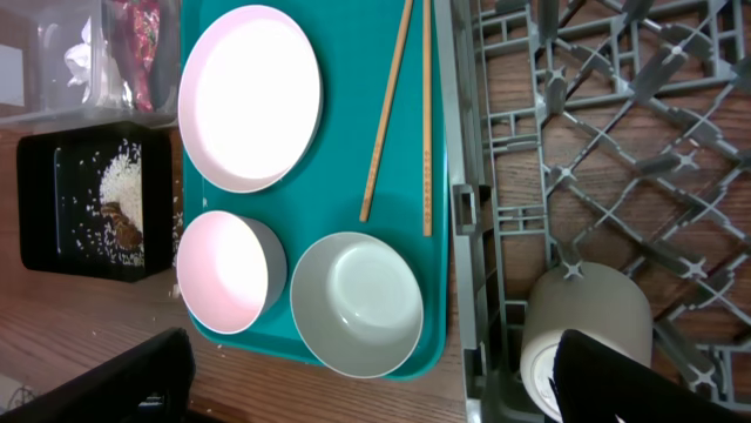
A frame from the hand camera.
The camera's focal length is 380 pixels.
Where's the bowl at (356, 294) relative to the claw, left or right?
The bowl at (356, 294)? left.
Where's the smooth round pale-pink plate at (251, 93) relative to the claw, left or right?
The smooth round pale-pink plate at (251, 93)? left.
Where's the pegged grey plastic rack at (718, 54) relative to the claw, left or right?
The pegged grey plastic rack at (718, 54)? right.
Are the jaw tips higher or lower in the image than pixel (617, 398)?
The jaw tips are higher in the image.
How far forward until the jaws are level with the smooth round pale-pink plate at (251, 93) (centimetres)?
Roughly 33.8 centimetres.
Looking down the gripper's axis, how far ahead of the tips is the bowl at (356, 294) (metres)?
Close to 0.217 metres.
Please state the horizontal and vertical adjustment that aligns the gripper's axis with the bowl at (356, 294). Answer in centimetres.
It's 1.6 centimetres left and 14.7 centimetres down.
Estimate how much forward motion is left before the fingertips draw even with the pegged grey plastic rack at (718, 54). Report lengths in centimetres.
About 18.1 centimetres, forward only.
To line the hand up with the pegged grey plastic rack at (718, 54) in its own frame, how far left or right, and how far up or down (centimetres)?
It's 21.2 centimetres right and 6.1 centimetres up.
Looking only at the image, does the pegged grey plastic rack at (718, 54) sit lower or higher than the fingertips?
The pegged grey plastic rack at (718, 54) is higher in the image.
